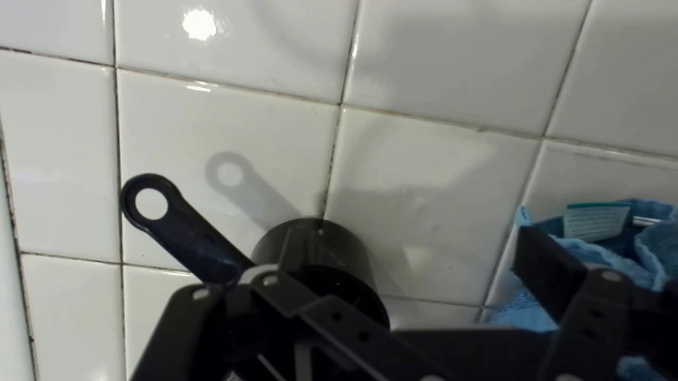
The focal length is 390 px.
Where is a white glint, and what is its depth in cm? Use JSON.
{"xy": [200, 25], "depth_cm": 18.2}
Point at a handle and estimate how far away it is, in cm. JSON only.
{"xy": [194, 238], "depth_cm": 16.9}
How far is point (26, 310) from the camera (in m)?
0.237
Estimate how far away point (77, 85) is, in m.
0.191
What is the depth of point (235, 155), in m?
0.205
